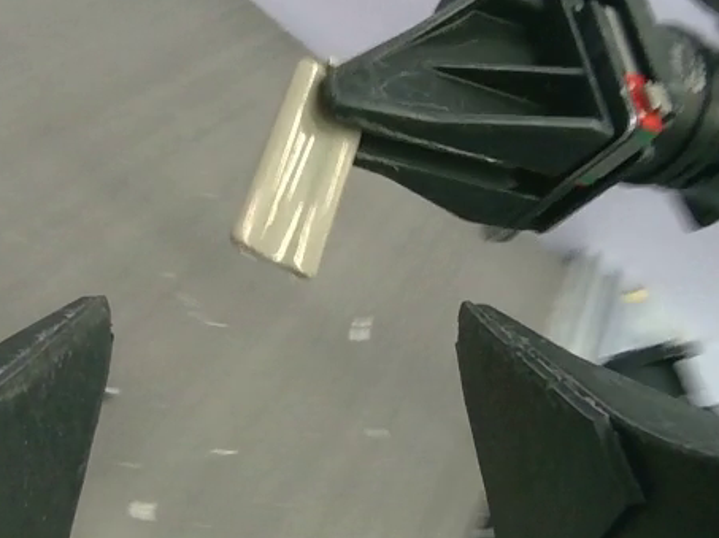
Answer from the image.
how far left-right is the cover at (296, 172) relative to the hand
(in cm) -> Right 0.4 centimetres
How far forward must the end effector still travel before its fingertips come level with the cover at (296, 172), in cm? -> 3.9 centimetres
